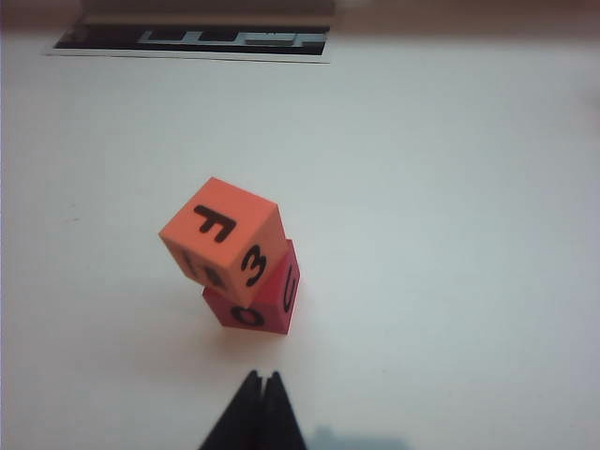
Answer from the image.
By my estimate, pixel (306, 22) is 555 mm from the camera.
The range from the camera to pixel (325, 233) is 355 mm.
Between pixel (98, 335) and pixel (50, 42), the object deeper in the scene is pixel (50, 42).
Of pixel (72, 277) and pixel (116, 21), the more remote from the camera is pixel (116, 21).
Taking depth into account, pixel (116, 21) and pixel (99, 346) are 494 mm apart.
Pixel (99, 346) has a depth from the camera of 316 mm.
Taking depth into account, pixel (98, 335) and pixel (72, 277) are 65 mm apart.
